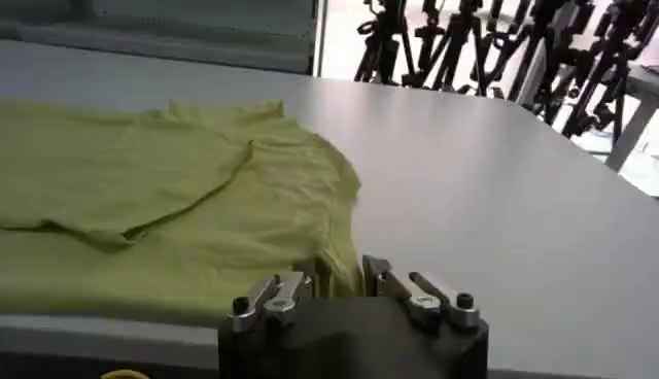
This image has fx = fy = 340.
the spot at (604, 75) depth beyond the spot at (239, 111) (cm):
72.1
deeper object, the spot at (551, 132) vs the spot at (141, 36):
spot at (141, 36)
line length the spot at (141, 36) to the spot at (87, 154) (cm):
102.6
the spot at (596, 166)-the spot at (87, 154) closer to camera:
spot at (87, 154)
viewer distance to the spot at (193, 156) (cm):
35.0
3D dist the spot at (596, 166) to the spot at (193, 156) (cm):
50.4
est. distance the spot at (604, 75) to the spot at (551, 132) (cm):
91.9
